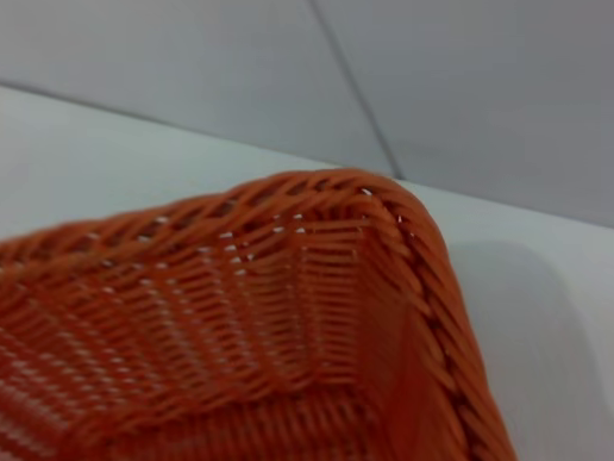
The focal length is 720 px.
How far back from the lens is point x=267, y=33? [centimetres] 31.6 cm.
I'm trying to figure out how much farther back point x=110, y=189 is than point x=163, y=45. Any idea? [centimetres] 8.4 cm.
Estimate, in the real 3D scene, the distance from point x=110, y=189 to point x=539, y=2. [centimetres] 31.3 cm.
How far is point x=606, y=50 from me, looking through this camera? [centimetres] 22.5 cm.
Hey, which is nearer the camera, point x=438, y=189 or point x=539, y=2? Point x=539, y=2.
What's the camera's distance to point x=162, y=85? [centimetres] 42.1 cm.
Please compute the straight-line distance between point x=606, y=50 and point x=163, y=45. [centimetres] 23.0 cm.
